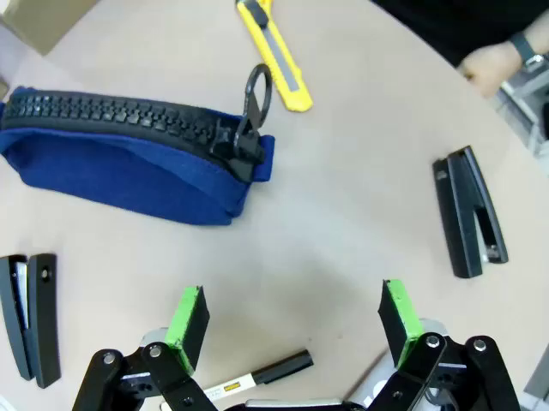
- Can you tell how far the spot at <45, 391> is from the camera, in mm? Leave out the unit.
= 207
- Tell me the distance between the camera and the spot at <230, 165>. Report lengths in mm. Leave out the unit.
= 173
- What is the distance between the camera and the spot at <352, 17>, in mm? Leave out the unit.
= 280
